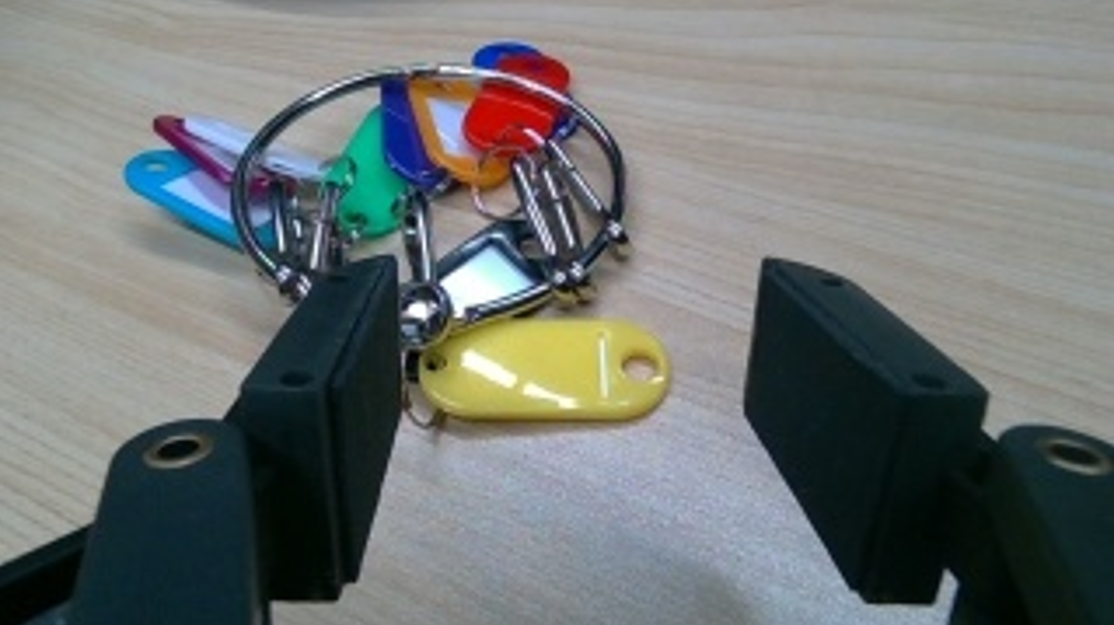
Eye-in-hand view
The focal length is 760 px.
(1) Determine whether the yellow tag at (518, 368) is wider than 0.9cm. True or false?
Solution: true
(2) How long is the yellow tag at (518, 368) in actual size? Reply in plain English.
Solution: In the real world, the longest dimension of the yellow tag at (518, 368) is about 5cm.
